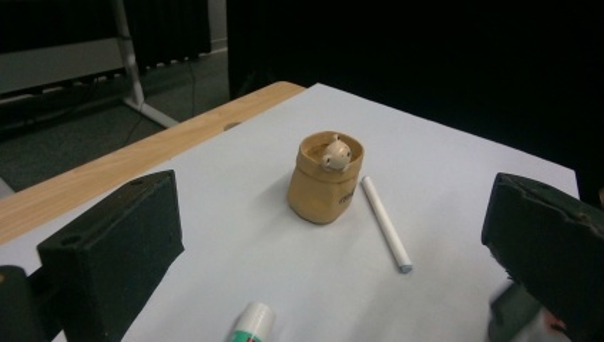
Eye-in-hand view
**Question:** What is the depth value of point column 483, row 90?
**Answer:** 832 mm.

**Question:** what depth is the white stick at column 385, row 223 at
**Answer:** 350 mm.

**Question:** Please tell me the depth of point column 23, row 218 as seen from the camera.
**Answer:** 336 mm.

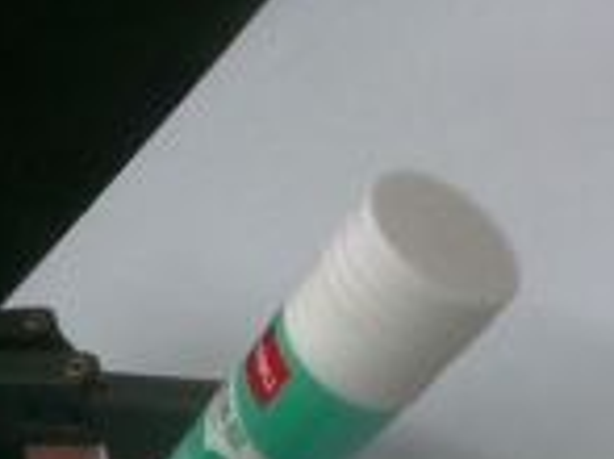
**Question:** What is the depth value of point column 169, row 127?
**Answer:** 503 mm.

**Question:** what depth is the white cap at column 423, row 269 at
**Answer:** 120 mm.

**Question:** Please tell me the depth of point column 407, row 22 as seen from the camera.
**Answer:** 434 mm.

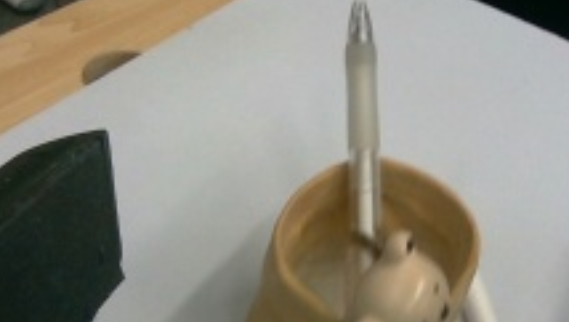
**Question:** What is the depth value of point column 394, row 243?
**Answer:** 158 mm.

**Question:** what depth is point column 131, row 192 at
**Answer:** 295 mm.

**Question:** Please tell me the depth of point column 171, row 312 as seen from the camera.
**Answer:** 253 mm.

